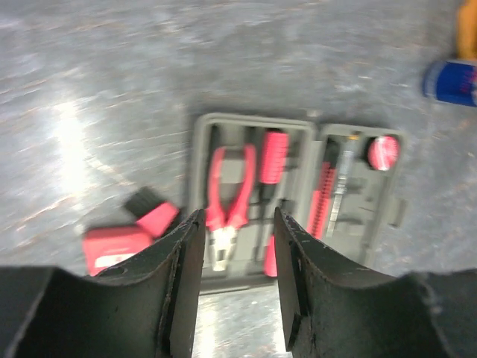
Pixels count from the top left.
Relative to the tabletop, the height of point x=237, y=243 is two centimetres.
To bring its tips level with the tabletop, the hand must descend sixteen centimetres.
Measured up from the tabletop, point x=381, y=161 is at two centimetres.
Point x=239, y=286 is two centimetres above the tabletop.
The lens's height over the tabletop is twenty-eight centimetres.
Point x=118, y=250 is two centimetres above the tabletop.
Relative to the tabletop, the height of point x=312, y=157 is two centimetres.
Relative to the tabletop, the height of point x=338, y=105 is zero centimetres.
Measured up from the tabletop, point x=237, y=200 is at two centimetres.
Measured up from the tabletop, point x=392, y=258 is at zero centimetres.
